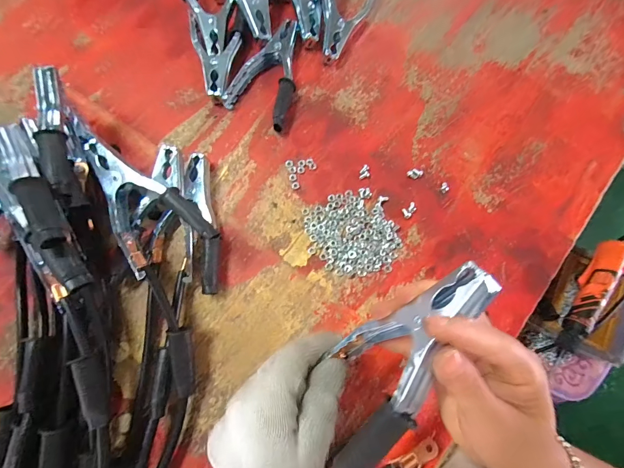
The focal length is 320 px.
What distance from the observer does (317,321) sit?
32.7cm

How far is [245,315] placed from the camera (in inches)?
12.93

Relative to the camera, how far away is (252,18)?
1.261 feet

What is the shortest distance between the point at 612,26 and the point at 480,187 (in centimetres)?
31.0

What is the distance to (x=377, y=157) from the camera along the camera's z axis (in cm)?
37.3

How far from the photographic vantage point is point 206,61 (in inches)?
15.23

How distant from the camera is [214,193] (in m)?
0.362

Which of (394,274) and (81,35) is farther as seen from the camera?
(81,35)

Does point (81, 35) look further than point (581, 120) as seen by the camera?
Yes

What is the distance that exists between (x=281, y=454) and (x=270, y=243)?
0.658ft

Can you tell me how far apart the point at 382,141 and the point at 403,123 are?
37 millimetres

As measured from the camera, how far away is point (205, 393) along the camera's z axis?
311 millimetres

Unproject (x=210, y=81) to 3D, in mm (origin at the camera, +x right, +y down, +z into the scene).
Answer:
(-120, -181, 378)

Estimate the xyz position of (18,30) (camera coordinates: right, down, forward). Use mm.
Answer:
(-394, -273, 429)

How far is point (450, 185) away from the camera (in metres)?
0.365

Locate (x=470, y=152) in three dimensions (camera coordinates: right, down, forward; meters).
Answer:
(0.187, -0.096, 0.376)

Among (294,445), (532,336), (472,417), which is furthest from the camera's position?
(532,336)

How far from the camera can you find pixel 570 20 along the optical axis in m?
0.426

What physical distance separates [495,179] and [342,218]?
18.5 centimetres

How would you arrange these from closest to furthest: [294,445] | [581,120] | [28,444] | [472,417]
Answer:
[472,417] → [294,445] → [28,444] → [581,120]

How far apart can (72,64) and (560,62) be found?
0.633 metres

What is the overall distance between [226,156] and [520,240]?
34.4cm

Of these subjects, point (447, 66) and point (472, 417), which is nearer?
point (472, 417)
